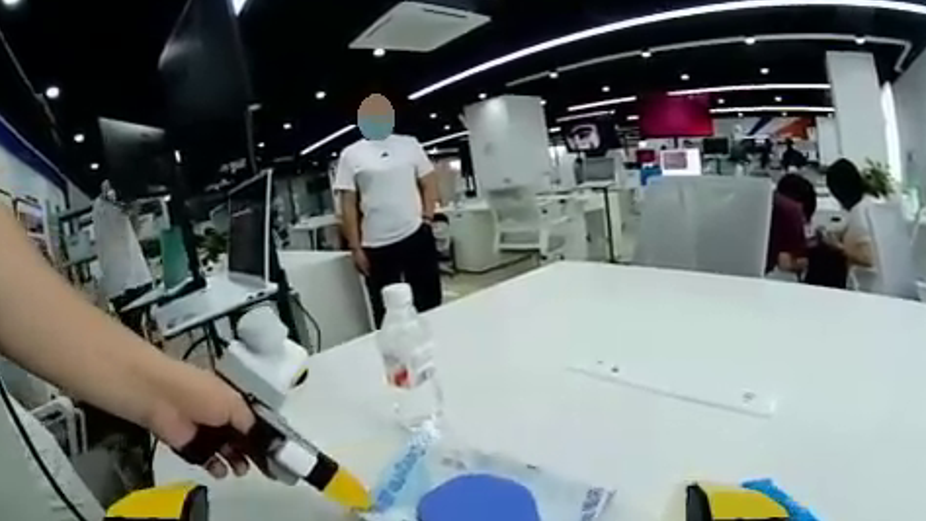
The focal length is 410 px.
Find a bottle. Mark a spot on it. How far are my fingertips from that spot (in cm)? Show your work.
Where the fingertips would meet: pixel (470, 473), depth ≈ 12.8 cm
Bottle: pixel (405, 338), depth ≈ 45.5 cm
Forward = object depth - fingertip depth = 45.5 - 12.8 = 32.7 cm
Right of the fingertips ≈ -4.5 cm
Down from the fingertips ≈ -1.8 cm
Total distance = √(forward² + right² + down²) = √(32.7² + (-4.5)² + (-1.8)²) = 33.1 cm
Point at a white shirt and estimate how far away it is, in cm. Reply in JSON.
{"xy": [383, 170], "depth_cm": 187.0}
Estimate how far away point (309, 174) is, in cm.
507.9
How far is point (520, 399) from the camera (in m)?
0.526
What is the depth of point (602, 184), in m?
3.583
